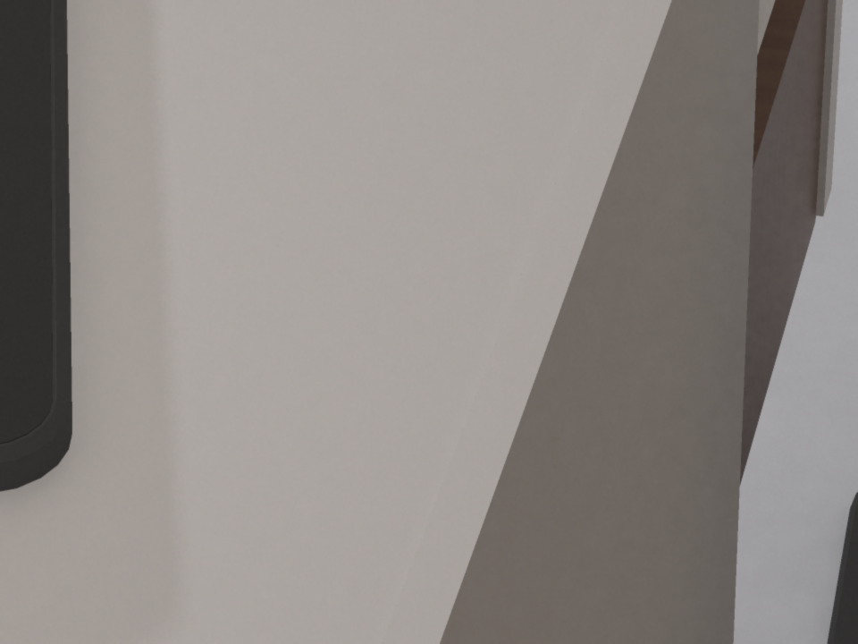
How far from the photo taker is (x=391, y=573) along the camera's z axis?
1.475ft

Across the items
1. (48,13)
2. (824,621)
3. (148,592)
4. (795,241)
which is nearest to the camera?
(148,592)

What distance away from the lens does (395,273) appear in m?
0.495

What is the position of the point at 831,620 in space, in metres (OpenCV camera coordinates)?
(0.133, 0.098, 1.144)

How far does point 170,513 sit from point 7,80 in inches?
3.54

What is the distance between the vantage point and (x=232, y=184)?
512 mm

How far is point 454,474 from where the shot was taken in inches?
18.21

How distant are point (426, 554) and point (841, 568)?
2.380 feet

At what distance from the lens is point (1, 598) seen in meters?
0.448

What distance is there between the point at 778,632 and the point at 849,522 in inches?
2.00

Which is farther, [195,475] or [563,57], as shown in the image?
[563,57]

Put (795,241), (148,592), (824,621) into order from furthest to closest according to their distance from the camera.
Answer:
(824,621) > (795,241) > (148,592)

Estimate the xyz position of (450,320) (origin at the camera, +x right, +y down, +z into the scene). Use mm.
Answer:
(3, 0, 487)

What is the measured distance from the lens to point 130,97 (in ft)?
1.733

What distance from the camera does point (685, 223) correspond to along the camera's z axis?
591mm

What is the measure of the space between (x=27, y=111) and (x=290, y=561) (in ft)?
0.316

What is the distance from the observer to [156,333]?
48.7cm

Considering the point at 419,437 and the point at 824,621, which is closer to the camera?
the point at 419,437

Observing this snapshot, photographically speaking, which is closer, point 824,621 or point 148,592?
point 148,592

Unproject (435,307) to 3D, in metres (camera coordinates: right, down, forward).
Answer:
(0.001, -0.002, 0.489)

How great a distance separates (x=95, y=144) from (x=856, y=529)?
0.689 m

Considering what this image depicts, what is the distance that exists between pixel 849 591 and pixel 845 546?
22 mm

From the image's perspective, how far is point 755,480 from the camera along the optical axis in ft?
3.960
